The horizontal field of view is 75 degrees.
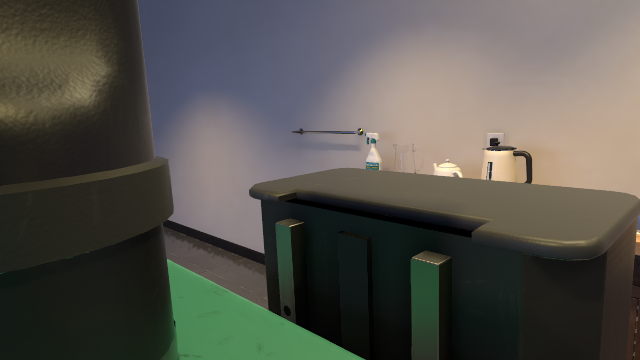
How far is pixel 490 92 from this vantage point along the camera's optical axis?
205.3 centimetres

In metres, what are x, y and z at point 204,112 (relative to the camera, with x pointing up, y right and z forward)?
(0.656, -1.123, 4.059)

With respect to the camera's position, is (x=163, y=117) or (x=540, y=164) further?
(x=163, y=117)

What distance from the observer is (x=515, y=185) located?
0.643ft

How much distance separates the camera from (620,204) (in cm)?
15.3

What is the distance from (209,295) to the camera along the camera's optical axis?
18.9 cm

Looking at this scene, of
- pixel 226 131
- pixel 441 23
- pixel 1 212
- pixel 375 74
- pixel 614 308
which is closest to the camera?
pixel 1 212

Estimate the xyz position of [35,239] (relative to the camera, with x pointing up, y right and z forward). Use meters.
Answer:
(-0.009, -0.045, 0.066)

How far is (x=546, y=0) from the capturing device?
71.70 inches

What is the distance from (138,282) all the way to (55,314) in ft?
0.053

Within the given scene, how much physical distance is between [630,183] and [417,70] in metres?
1.140

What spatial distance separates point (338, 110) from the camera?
9.168 ft

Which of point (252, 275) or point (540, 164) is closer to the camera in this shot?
point (540, 164)

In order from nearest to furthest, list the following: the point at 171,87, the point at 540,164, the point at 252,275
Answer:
the point at 540,164, the point at 252,275, the point at 171,87

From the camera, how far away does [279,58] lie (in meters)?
3.147

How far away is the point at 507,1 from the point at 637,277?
1.315 meters

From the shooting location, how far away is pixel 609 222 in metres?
0.132

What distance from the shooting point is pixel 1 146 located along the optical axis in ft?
0.212

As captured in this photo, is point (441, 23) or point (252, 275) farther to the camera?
point (252, 275)

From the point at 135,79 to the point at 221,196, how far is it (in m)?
4.084

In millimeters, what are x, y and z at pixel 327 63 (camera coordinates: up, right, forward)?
(782, 50, 2803)

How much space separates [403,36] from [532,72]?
0.745 meters

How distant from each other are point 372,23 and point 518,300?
8.435ft
